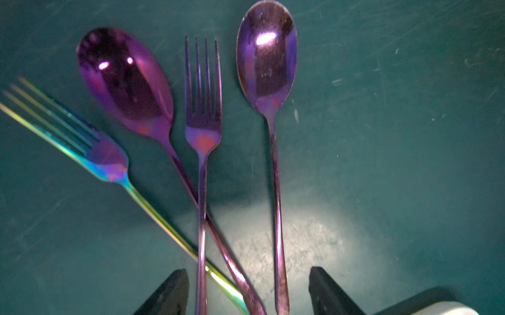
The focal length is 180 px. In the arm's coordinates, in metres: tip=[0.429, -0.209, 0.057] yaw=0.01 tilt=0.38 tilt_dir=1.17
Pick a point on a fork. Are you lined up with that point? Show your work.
Fork: pixel (76, 138)
Where the gripper would land: (242, 224)
Gap right in the image ≈ -0.103 m
Gap up in the image ≈ 0.062 m
Image right, in the arm's axes = (cos(yaw), sin(yaw)) = (cos(0.01), sin(0.01)) = (1.000, 0.010)
Image up, in the arm's axes = (-sin(yaw), cos(yaw)) = (-0.010, 1.000)
Move = gap right * image right + gap up * image up = -0.103 * (1.000, 0.010) + 0.062 * (-0.010, 1.000) = (-0.104, 0.061) m
Goal = tip + move = (0.429, -0.209) + (-0.104, 0.061) = (0.325, -0.148) m
Distance to move = sqrt((-0.104)^2 + 0.061^2) = 0.121 m
Lined up (within 0.02 m)? 0.121 >= 0.02, so no
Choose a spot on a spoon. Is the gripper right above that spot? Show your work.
Spoon: pixel (267, 31)
Where the gripper would land: (242, 224)
Gap right in the image ≈ 0.015 m
Gap up in the image ≈ 0.124 m
Image right, in the arm's axes = (cos(yaw), sin(yaw)) = (cos(0.01), sin(0.01)) = (1.000, 0.010)
Image up, in the arm's axes = (-sin(yaw), cos(yaw)) = (-0.010, 1.000)
Move = gap right * image right + gap up * image up = 0.015 * (1.000, 0.010) + 0.124 * (-0.010, 1.000) = (0.014, 0.124) m
Goal = tip + move = (0.429, -0.209) + (0.014, 0.124) = (0.443, -0.085) m
Distance to move = sqrt(0.014^2 + 0.124^2) = 0.125 m
Lined up (within 0.02 m)? 0.125 >= 0.02, so no
